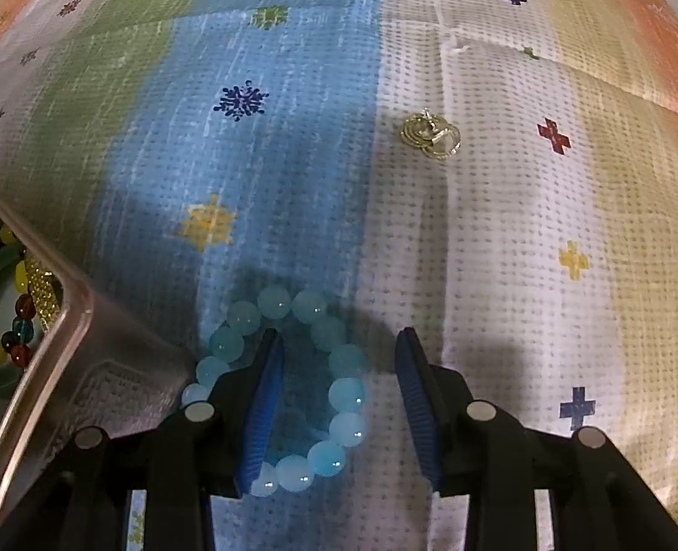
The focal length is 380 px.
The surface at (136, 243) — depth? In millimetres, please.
134 mm

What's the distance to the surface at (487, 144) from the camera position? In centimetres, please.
14.4 cm

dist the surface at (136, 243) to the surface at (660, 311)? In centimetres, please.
22.4 cm

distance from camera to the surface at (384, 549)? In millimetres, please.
97 mm

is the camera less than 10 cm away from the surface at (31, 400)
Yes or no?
yes

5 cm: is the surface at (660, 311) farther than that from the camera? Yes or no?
yes

